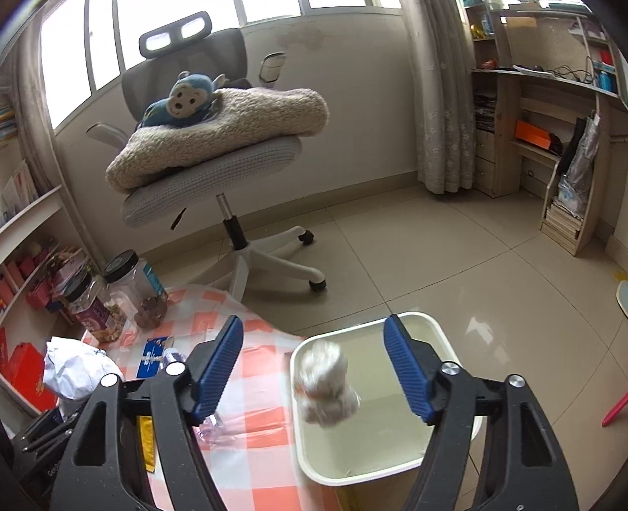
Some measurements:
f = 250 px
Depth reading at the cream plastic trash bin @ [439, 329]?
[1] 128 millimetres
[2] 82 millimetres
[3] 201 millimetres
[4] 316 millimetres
[4] 316 millimetres
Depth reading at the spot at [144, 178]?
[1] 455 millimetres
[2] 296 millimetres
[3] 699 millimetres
[1] 455 millimetres
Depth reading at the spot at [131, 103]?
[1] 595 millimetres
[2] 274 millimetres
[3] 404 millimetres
[1] 595 millimetres
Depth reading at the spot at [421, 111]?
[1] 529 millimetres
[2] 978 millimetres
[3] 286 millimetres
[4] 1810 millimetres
[2] 978 millimetres
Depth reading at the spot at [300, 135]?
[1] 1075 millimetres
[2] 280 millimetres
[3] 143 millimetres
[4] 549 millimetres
[4] 549 millimetres
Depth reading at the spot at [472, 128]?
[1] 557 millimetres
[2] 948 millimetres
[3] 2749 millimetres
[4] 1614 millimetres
[2] 948 millimetres
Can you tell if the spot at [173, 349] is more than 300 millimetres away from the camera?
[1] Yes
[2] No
[1] Yes
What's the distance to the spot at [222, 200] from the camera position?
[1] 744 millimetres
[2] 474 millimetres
[1] 744 millimetres
